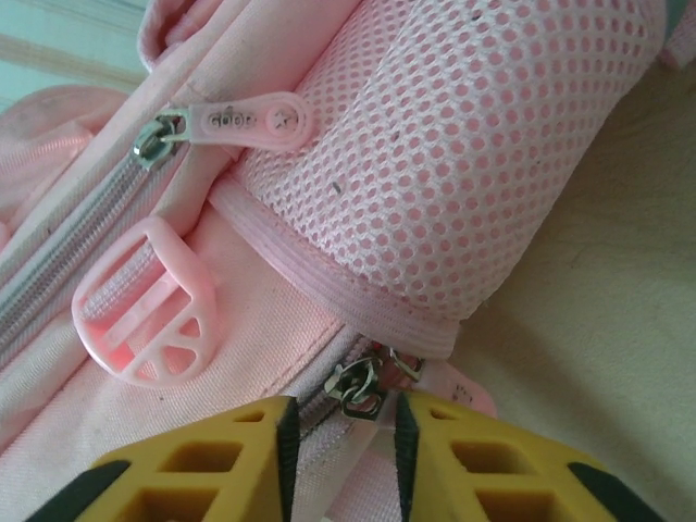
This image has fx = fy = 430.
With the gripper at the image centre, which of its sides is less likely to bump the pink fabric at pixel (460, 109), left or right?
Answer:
Left.
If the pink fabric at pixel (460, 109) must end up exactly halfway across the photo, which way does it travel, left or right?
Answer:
Left.
